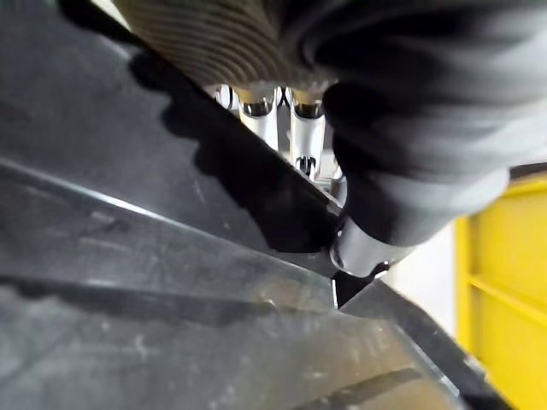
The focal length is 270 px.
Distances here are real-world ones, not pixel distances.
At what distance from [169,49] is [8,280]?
0.07 metres

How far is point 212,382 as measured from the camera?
8.1 centimetres

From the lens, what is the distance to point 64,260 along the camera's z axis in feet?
0.24

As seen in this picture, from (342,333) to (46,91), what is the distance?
0.478 feet

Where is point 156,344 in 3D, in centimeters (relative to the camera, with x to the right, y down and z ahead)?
(-3.5, 3.5, 7.6)

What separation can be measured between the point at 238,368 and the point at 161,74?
9.6cm

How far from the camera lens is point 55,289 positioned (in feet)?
0.22

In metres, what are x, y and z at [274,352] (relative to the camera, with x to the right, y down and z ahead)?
(-0.002, 0.050, 0.102)

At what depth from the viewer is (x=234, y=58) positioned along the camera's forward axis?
7.6cm

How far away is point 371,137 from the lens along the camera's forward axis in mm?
60

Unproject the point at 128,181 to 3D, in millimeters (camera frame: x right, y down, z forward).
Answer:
(-52, -13, 93)

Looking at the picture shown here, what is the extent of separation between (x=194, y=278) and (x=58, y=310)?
0.04 meters

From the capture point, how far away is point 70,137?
3.21 inches

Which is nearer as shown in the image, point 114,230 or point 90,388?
point 90,388

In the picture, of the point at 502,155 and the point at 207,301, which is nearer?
the point at 502,155

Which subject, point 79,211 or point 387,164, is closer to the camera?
point 387,164

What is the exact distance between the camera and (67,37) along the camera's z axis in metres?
0.07

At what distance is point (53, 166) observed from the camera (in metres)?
0.08

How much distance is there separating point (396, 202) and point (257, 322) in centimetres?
7.0

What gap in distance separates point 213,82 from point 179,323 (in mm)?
79

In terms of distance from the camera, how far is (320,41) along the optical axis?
54 mm
